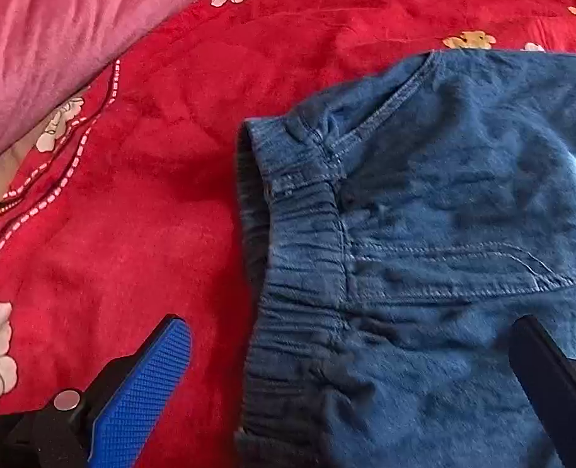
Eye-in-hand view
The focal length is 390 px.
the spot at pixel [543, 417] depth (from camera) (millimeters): 74
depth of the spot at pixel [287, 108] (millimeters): 248
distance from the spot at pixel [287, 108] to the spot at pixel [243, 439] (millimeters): 198
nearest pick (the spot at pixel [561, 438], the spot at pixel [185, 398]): spot at pixel [561, 438]
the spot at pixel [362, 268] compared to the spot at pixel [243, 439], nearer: spot at pixel [243, 439]
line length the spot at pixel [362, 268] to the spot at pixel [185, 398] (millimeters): 98
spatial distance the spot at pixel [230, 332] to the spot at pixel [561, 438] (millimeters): 141
